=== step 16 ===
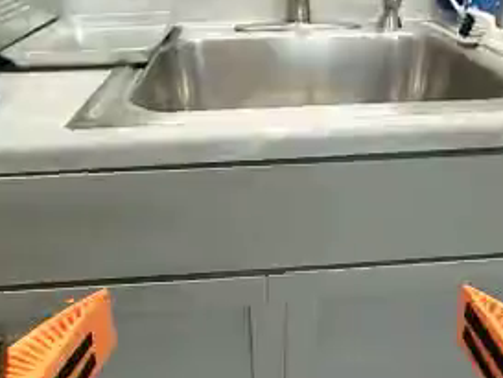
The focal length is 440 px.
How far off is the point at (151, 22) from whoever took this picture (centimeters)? 96.3 cm
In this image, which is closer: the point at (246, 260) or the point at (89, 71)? The point at (246, 260)
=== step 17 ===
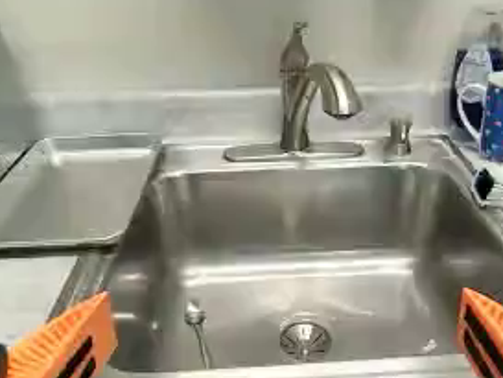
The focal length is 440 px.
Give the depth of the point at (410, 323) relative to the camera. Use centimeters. 73.4 cm
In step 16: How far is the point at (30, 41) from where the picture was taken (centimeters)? 77.9 cm
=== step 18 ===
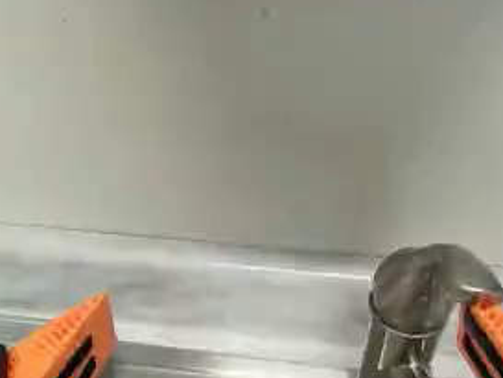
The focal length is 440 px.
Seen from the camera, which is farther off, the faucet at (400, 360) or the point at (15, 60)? The point at (15, 60)
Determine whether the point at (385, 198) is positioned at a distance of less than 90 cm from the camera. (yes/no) Yes
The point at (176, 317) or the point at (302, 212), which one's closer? The point at (302, 212)
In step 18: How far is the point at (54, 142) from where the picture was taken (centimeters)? 37.3 cm
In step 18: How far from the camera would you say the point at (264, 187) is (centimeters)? 36.1 cm
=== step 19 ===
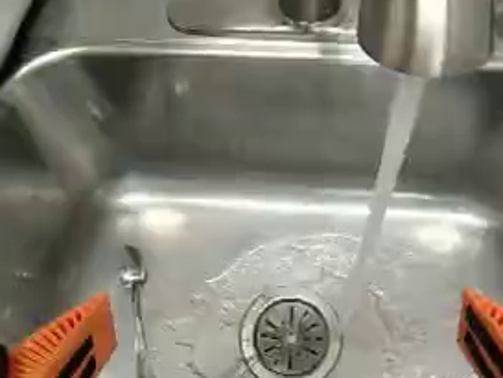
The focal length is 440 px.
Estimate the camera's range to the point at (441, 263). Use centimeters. 49.7 cm
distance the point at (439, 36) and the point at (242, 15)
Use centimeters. 28.7 cm
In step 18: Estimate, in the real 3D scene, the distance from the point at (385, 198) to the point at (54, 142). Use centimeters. 27.4 cm
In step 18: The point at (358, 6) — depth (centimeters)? 26.7 cm
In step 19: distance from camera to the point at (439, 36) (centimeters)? 15.2 cm
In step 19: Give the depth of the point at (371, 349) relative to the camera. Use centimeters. 47.3 cm
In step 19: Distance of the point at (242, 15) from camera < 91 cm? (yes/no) Yes
